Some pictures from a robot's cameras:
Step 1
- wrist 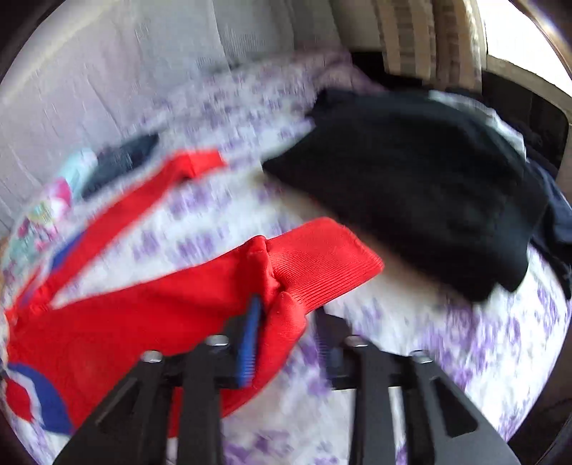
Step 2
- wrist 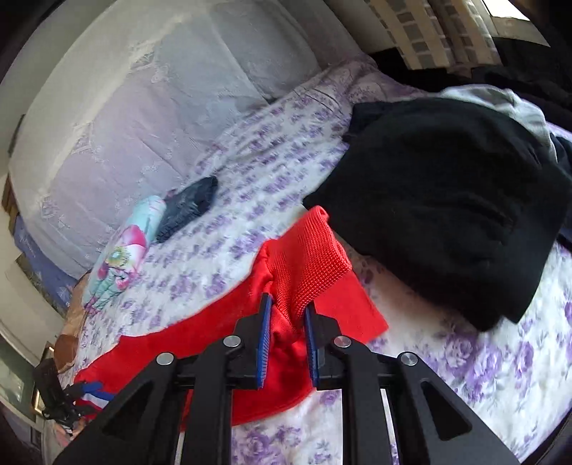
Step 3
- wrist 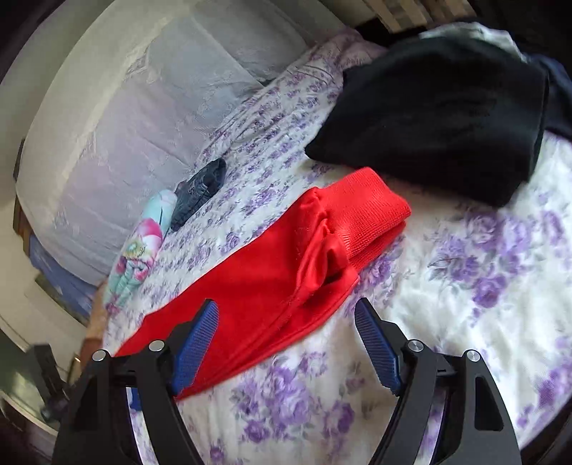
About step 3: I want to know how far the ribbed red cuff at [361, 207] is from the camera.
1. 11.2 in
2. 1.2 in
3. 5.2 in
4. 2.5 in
3
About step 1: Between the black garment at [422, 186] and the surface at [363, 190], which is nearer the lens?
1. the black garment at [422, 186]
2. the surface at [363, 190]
1
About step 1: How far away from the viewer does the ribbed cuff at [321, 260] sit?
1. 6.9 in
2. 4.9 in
2
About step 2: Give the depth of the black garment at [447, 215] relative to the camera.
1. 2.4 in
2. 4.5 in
2
